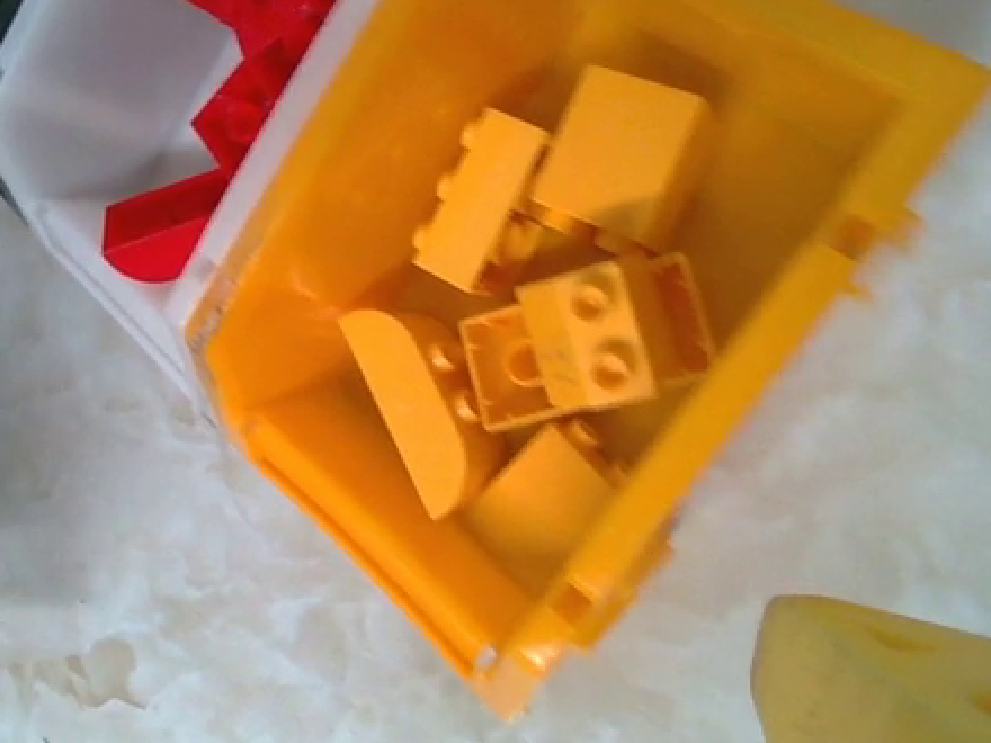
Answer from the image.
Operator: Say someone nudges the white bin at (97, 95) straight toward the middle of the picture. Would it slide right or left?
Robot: right
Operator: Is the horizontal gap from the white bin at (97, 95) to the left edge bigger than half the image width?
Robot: no
